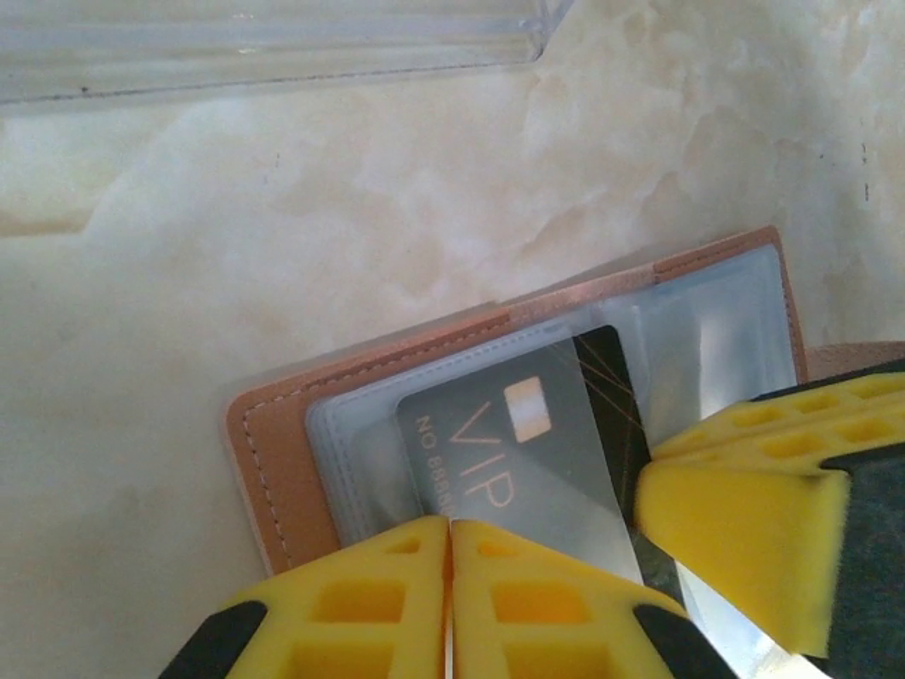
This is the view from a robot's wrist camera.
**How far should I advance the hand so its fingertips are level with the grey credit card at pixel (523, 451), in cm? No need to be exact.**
about 2 cm

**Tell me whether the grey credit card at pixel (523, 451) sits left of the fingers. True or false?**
false

